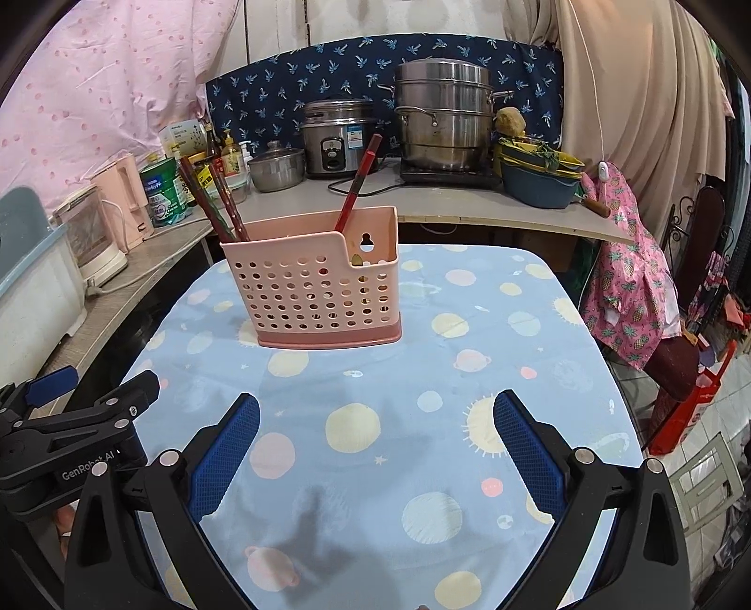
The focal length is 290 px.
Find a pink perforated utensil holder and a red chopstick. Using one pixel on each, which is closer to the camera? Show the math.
Pink perforated utensil holder: pixel (306, 297), depth ≈ 30.2 cm
Red chopstick: pixel (376, 138), depth ≈ 21.3 cm
Compare the depths: 21.3 < 30.2
Answer: red chopstick
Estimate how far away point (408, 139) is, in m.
0.697
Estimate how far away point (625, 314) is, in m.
0.643
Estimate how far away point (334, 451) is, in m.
0.244
